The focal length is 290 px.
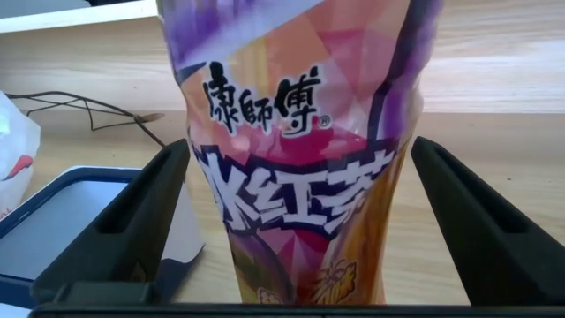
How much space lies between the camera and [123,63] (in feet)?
1.680

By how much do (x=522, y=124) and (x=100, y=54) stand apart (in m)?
0.657

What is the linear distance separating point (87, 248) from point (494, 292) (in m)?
0.105

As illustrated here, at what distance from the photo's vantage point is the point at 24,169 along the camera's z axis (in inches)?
10.79

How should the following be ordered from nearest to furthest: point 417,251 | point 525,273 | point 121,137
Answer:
point 525,273, point 417,251, point 121,137

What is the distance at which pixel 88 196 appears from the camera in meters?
0.171

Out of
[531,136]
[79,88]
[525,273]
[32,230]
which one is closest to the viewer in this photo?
[525,273]

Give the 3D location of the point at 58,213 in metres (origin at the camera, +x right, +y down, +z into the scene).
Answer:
(-0.127, 0.030, 0.162)

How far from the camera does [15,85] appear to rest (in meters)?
0.609

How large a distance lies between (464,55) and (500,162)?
15.4cm

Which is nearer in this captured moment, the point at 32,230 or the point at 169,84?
the point at 32,230

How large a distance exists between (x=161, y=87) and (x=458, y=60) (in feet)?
1.538

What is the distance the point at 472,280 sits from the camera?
87mm

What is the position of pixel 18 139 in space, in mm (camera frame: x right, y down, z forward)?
(-215, -18, 232)

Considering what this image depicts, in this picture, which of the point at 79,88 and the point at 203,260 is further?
the point at 79,88

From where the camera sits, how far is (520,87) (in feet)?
1.167

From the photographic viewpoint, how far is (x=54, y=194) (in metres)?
0.176

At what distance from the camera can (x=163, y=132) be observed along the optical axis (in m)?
0.436

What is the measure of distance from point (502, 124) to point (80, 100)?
707mm

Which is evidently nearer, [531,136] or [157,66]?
[531,136]

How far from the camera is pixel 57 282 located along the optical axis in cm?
6.1

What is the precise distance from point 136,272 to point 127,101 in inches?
22.23

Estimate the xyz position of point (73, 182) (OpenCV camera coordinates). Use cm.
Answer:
(-13.5, 1.4, 18.4)
